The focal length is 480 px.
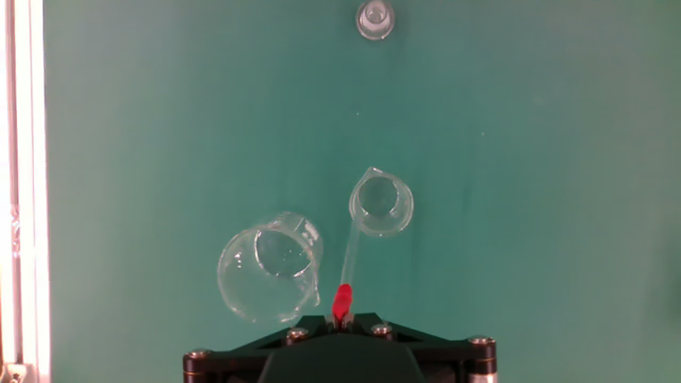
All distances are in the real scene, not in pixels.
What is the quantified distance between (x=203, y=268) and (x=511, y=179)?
0.346 metres

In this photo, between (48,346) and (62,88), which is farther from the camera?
(48,346)

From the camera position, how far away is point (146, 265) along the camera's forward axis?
0.534 meters

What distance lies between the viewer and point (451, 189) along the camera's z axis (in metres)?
0.509

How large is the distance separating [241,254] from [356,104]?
20.5 cm

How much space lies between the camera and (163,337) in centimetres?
54.4

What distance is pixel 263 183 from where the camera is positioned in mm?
516

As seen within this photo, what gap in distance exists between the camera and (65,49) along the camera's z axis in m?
0.509

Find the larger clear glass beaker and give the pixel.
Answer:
(270, 273)

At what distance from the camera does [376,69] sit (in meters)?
0.497

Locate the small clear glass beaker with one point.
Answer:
(381, 204)

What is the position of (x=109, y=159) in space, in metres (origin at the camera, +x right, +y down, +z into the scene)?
(-0.254, -0.042, 0.520)

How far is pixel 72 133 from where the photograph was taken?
0.519 m

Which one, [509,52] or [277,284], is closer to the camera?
[509,52]

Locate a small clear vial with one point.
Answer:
[375, 17]

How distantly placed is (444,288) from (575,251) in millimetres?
144

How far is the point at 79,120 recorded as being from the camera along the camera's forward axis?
0.517m

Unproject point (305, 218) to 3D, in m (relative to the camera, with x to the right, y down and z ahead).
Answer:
(-0.042, 0.022, 0.520)

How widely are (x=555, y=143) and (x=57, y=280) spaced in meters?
0.562
